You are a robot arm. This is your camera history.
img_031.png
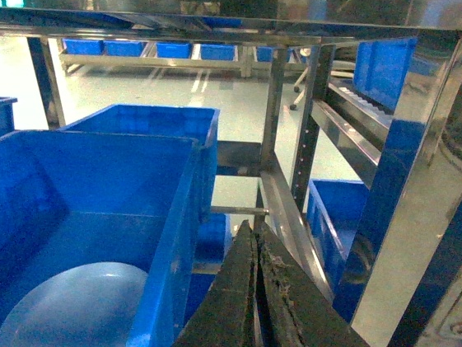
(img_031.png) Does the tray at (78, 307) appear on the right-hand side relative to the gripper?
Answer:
no
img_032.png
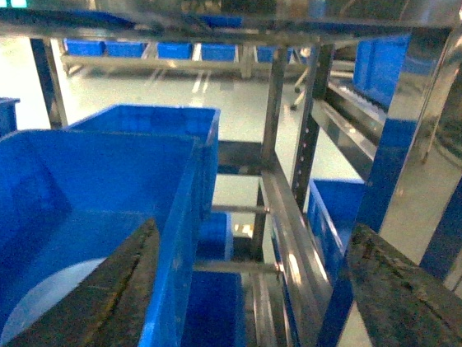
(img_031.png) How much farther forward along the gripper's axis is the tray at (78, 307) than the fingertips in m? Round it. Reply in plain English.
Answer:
That'd be 0.19 m.
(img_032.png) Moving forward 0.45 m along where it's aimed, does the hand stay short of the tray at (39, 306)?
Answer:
no
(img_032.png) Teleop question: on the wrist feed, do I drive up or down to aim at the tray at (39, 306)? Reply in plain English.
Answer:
Camera frame says down.
